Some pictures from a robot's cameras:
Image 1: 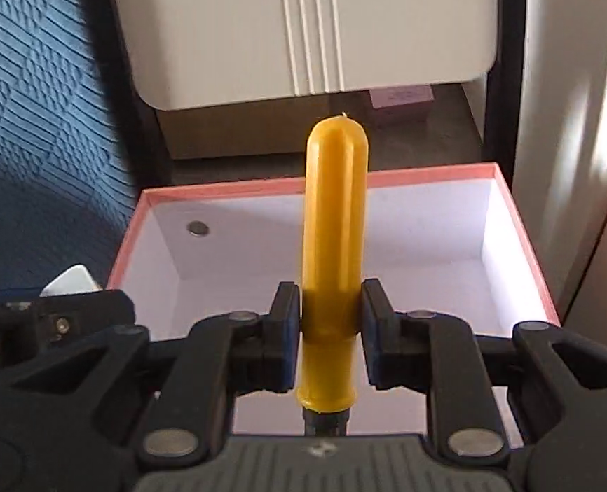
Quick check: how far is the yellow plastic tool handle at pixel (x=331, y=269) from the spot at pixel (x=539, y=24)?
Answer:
59.8 cm
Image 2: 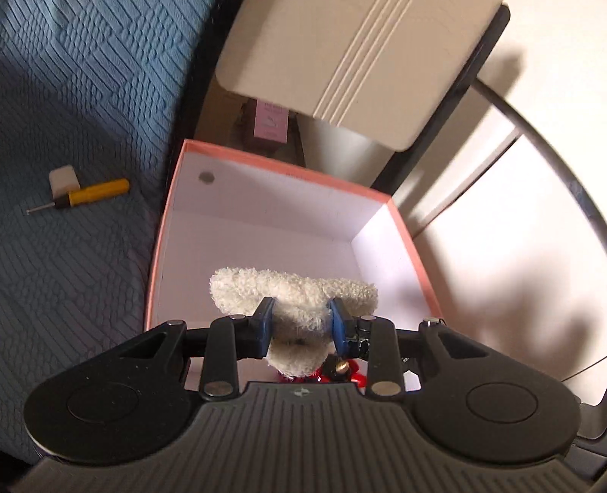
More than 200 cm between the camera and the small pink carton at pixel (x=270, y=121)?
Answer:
no
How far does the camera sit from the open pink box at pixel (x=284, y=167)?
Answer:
34.7 cm
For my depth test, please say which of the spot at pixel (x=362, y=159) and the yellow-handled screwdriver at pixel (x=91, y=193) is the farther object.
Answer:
the spot at pixel (x=362, y=159)
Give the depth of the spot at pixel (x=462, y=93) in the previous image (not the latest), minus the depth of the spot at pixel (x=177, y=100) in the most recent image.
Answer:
98.7 cm
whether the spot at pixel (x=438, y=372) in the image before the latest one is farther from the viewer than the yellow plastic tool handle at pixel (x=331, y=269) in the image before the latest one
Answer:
no
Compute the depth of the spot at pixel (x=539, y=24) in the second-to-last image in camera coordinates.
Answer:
56.3 cm
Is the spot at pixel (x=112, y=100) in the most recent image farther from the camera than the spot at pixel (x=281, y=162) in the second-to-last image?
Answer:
no
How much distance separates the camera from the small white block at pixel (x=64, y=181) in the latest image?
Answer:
26.7 cm
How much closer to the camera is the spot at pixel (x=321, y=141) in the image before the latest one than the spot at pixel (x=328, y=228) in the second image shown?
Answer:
33.0 cm
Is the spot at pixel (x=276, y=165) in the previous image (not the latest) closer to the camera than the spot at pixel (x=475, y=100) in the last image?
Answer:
no
